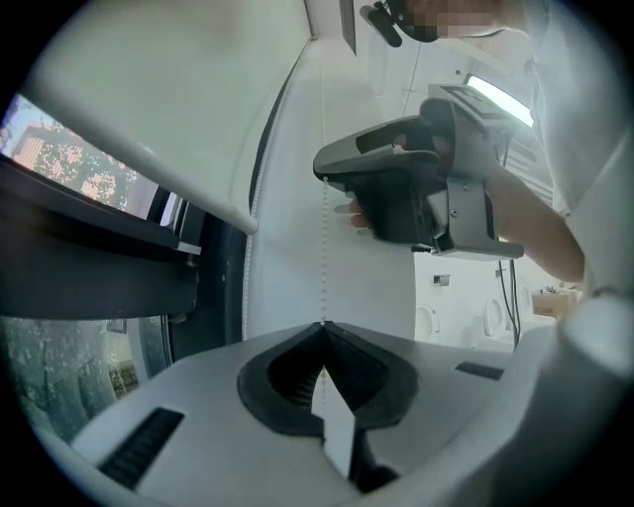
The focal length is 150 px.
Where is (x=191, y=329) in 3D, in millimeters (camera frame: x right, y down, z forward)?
(-176, 107, 156)

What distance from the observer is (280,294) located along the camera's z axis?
0.603 ft

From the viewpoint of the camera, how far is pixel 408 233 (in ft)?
0.41

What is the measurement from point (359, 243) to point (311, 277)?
72mm

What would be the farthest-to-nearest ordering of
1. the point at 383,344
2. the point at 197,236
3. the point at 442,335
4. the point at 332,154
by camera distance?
1. the point at 442,335
2. the point at 197,236
3. the point at 332,154
4. the point at 383,344

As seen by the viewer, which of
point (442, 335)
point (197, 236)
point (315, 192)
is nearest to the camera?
point (197, 236)

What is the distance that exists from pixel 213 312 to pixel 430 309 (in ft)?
6.53

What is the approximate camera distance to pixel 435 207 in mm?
86

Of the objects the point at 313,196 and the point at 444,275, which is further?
the point at 444,275

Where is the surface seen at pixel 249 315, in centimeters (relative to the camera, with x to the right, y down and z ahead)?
(-9.3, 8.4, 17.9)

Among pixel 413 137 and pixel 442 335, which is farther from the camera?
pixel 442 335

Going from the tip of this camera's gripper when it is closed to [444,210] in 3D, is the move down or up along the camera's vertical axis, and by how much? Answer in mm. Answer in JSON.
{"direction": "up", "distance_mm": 82}

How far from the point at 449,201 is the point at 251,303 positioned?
9.06 inches

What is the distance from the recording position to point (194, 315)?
159 mm

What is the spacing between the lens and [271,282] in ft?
0.62

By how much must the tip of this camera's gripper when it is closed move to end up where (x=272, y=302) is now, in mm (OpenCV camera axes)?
(-67, 11, 72)

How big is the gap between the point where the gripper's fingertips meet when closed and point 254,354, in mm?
62

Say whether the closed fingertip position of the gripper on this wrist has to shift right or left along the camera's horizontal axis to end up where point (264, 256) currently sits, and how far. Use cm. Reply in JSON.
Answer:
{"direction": "left", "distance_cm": 8.2}

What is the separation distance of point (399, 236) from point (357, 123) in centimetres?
23.5

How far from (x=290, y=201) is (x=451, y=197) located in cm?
18.5

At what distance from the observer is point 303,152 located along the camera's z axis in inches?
8.65

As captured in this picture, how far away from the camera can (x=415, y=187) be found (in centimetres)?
10.9

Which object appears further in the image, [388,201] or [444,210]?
[388,201]

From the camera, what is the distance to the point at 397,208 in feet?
0.41

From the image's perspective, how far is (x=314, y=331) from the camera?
95 mm

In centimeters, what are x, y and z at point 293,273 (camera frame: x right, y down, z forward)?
(-3.2, 2.8, 18.7)

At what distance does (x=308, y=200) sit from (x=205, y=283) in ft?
0.58
